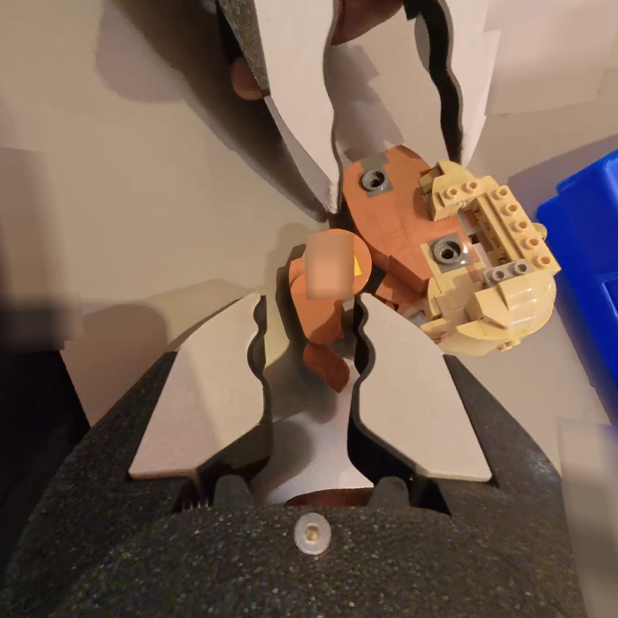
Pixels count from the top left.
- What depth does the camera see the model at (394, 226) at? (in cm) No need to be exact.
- It's about 14 centimeters away.
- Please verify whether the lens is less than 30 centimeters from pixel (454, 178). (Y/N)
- Y
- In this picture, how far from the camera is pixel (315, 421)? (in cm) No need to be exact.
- Close to 15 centimeters.
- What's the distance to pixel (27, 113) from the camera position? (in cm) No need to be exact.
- The camera is 13 centimeters from pixel (27, 113).
